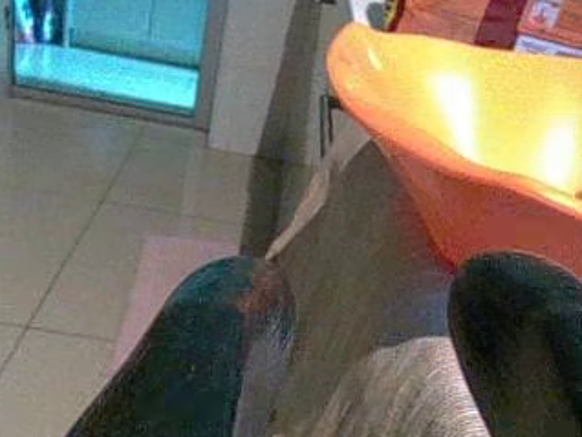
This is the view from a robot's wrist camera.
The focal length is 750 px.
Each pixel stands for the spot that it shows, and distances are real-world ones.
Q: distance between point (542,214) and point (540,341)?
roughly 110 millimetres
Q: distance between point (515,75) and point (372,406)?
roughly 170 millimetres
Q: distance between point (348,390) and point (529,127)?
roughly 143 millimetres
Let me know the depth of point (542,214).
roughly 177 millimetres
